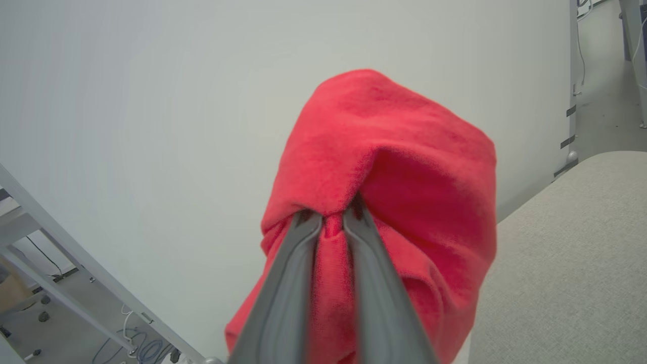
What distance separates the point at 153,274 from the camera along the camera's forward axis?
48.6 cm

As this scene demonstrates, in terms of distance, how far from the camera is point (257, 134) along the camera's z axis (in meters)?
0.448

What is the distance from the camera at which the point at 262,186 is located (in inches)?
18.97

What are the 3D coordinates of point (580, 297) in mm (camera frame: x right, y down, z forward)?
(340, 165, 306)

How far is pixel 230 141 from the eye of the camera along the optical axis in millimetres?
440

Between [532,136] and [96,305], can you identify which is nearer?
[532,136]

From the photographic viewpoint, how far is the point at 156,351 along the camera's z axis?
100.6 centimetres

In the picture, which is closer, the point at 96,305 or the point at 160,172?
the point at 160,172

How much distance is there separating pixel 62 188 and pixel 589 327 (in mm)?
788

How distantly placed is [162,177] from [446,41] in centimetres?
59.2

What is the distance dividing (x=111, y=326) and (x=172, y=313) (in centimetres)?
124.5

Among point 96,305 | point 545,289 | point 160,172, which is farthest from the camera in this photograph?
point 96,305

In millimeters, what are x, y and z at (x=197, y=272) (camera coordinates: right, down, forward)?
(-263, 206, 507)

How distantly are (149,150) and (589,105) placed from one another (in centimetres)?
103.7

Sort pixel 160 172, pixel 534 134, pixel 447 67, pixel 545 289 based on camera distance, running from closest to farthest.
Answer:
pixel 545 289 → pixel 160 172 → pixel 447 67 → pixel 534 134

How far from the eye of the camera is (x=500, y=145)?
0.591 meters

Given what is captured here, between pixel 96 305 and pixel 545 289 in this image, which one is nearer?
pixel 545 289

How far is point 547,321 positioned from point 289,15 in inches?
22.43

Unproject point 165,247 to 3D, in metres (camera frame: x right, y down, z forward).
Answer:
(-0.310, 0.146, 0.474)

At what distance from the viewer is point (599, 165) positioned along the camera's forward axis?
509mm

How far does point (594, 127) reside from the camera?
652 millimetres

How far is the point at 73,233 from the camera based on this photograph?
0.424m

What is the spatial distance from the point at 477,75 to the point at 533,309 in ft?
1.450
